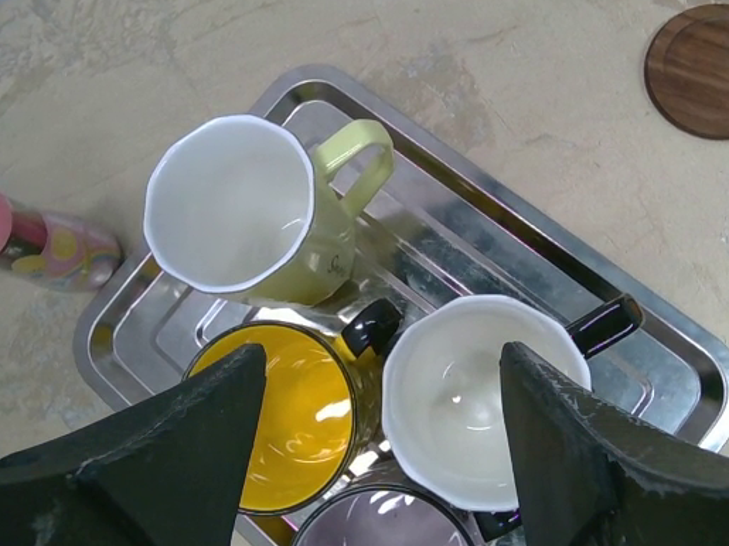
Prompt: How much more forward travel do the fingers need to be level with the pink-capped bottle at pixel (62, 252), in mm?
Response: 137mm

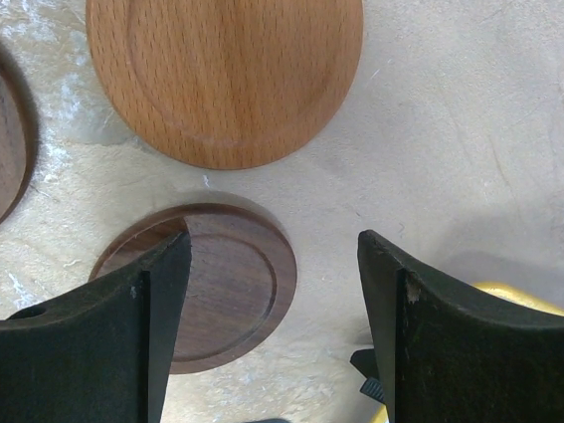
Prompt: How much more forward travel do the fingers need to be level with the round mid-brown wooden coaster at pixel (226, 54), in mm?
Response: 34mm

